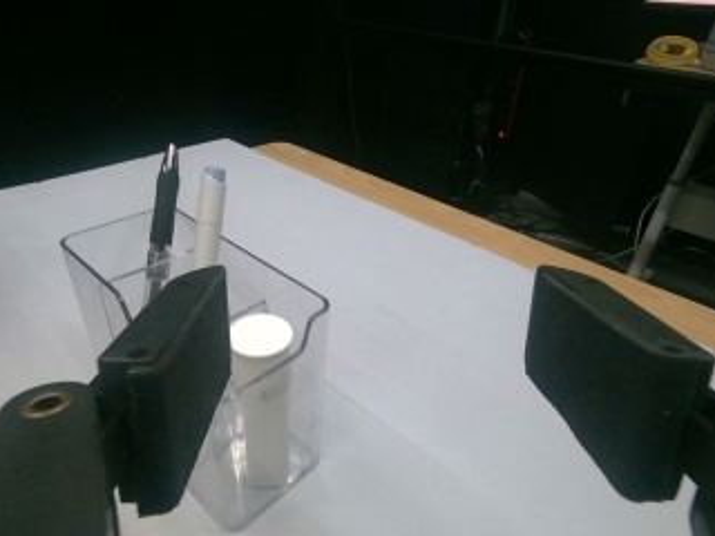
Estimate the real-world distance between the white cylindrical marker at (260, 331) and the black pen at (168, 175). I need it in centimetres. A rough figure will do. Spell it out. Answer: Eleven centimetres
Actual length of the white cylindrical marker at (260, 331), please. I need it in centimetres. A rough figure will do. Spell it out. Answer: Eight centimetres
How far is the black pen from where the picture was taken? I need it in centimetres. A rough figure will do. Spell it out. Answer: Twenty-six centimetres
